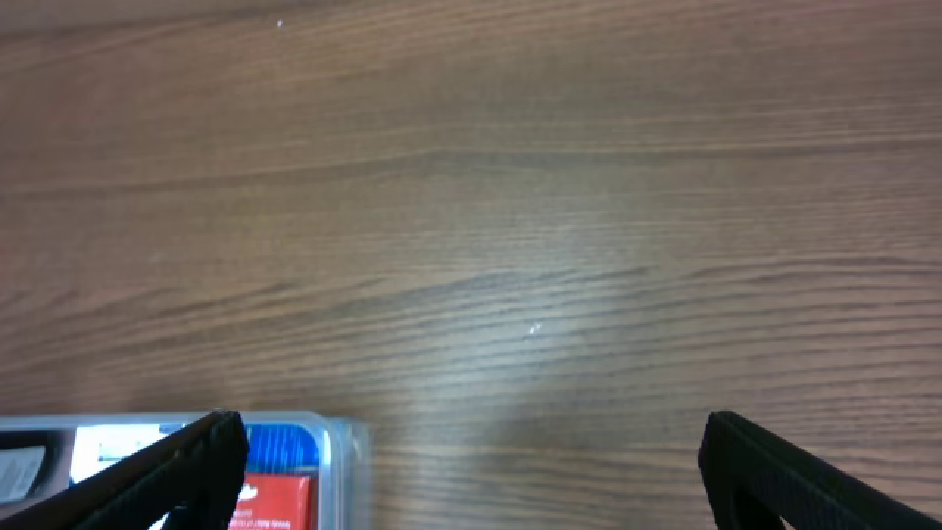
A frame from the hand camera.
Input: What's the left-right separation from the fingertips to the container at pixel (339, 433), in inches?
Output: That's 2.6 inches left.
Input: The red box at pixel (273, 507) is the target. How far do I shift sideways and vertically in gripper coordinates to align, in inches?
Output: Go 4.3 inches left and 6.4 inches down.
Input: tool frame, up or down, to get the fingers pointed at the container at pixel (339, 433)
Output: Move the gripper down.
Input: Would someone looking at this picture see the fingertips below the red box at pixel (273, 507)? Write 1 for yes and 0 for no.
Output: 0.
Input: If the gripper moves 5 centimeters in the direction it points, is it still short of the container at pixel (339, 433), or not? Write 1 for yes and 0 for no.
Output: 1
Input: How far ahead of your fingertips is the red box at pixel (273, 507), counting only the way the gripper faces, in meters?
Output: 0.111 meters in the pointing direction.
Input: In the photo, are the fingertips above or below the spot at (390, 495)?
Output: The fingertips appear above the spot at (390, 495) in the photo.
